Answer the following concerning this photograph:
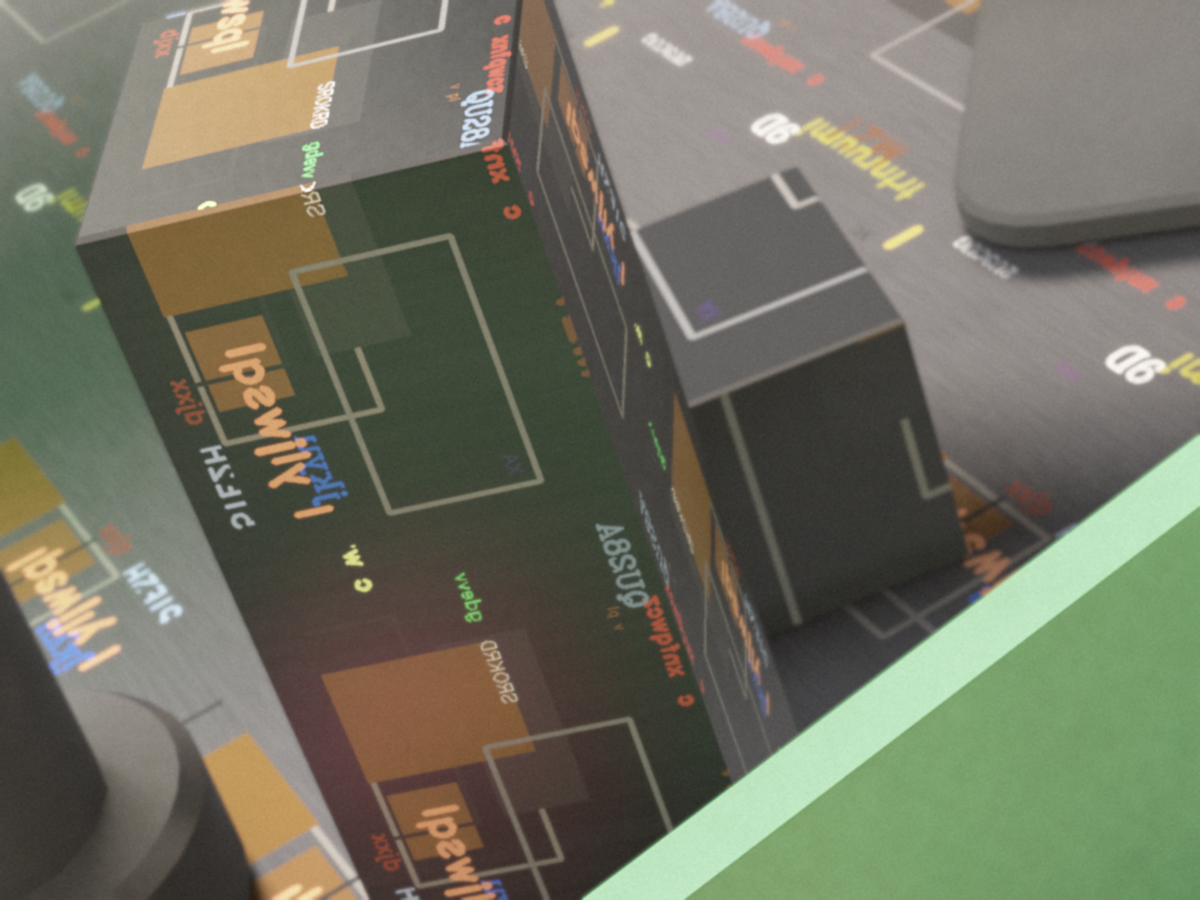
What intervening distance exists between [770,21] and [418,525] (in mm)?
422

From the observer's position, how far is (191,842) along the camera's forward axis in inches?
25.40

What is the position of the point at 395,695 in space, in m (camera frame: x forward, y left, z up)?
(0.536, 0.034, -0.040)

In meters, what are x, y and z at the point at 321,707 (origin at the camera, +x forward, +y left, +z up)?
(0.538, 0.046, -0.042)

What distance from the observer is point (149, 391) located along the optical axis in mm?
502

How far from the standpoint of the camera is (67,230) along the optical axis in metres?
0.928

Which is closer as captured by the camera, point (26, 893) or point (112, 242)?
point (112, 242)

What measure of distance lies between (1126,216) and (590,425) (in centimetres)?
29.9

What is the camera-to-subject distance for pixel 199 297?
49.1 cm

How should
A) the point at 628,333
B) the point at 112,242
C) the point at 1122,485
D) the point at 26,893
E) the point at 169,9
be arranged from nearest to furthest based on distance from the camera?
the point at 112,242, the point at 628,333, the point at 26,893, the point at 1122,485, the point at 169,9

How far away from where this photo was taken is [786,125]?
2.826 feet

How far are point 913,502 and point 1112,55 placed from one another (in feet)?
0.618

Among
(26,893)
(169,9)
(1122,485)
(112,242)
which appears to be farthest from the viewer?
(169,9)

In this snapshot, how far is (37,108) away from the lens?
0.996m

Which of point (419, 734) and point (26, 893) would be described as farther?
point (26, 893)

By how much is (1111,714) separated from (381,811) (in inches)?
5.03

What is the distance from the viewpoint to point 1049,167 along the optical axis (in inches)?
31.11

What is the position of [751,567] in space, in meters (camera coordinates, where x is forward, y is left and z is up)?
(0.683, -0.032, -0.025)

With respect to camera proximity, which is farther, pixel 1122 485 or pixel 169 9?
pixel 169 9

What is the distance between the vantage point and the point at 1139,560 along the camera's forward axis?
0.492 metres

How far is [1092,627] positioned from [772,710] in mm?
122

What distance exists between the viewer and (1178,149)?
0.780 meters

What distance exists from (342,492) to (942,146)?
1.160 feet
